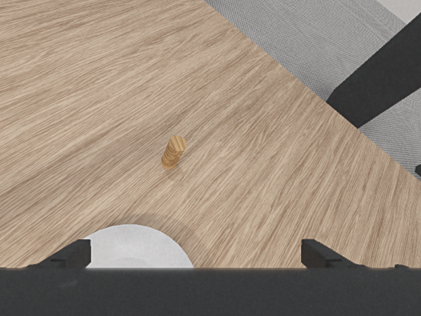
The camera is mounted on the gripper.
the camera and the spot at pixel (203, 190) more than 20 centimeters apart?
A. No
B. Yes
B. Yes
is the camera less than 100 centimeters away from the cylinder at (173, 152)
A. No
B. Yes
B. Yes
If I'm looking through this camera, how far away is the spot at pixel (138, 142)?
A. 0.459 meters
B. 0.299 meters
A. 0.459 meters
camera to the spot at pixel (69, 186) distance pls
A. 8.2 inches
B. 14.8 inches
B. 14.8 inches
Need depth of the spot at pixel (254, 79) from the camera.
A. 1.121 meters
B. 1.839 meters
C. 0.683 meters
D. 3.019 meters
C. 0.683 meters
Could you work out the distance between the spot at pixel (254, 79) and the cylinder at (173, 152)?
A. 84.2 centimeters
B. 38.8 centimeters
B. 38.8 centimeters
